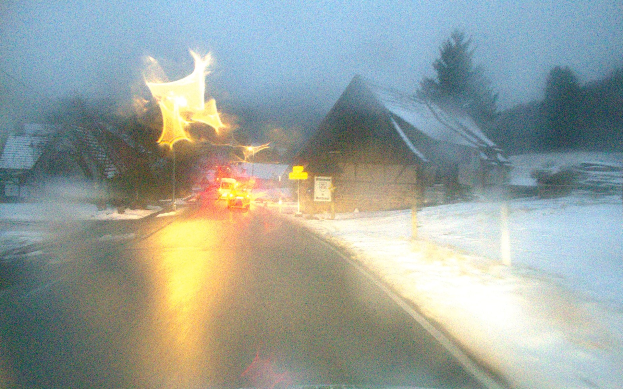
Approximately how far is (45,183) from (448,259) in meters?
39.0

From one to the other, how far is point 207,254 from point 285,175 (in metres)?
19.1

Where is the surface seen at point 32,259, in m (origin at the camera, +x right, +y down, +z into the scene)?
(-6.80, 1.57, 12.54)

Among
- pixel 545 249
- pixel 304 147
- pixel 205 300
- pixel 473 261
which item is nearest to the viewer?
pixel 205 300

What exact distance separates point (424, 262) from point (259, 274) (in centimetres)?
333

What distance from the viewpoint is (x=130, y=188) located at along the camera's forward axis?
39624 mm

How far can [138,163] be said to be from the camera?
117 feet

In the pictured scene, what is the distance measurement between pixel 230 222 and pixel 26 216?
13.1 metres

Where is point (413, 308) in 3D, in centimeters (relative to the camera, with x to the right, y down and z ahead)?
(129, 149, 698)

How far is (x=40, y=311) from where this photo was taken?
673 centimetres

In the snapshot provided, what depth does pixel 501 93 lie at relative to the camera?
196 feet

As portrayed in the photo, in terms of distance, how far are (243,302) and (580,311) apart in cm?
411

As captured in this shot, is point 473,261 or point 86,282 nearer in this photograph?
point 86,282

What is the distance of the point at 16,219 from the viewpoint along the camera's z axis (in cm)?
2762

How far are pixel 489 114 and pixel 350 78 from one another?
102ft

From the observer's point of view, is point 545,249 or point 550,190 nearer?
point 545,249

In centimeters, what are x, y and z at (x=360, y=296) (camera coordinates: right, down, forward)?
(65, 146, 768)

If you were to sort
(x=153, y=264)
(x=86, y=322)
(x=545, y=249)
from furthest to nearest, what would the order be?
(x=545, y=249) > (x=153, y=264) > (x=86, y=322)

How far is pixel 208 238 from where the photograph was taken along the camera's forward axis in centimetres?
1606

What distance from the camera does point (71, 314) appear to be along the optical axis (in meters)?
6.51

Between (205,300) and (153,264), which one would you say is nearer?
(205,300)

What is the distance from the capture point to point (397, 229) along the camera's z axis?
19.3 meters

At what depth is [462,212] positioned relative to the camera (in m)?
21.1
